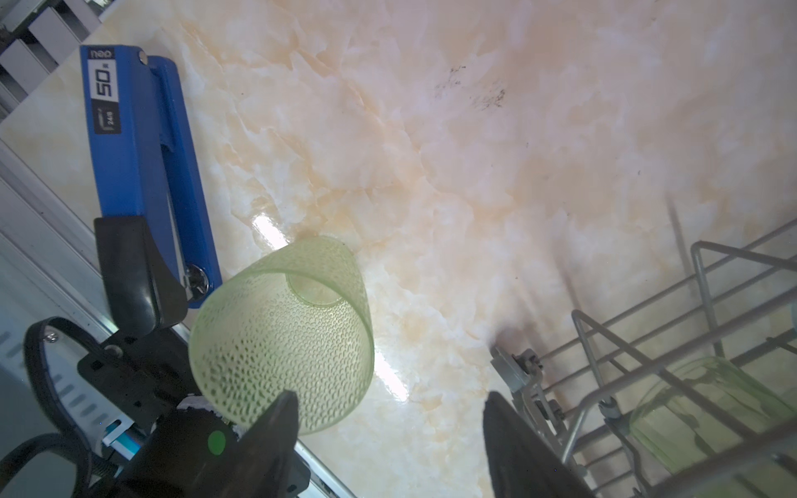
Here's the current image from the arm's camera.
1. teleop check: sideways distance from claw to the blue stapler at (138, 142)? A rough figure will do. Reply in plain English.
For the blue stapler at (138, 142): 129 millimeters left.
2. Suppose you drive the end effector forward by 50 millimeters. Would you still come up short of the blue stapler at (138, 142)?
Yes.
3. Up or down, and how much, to bring the fingers in line with the blue stapler at (138, 142) in the wrist camera picture? A rough figure will do. Reply in plain English.
I'd say 69 millimeters up.
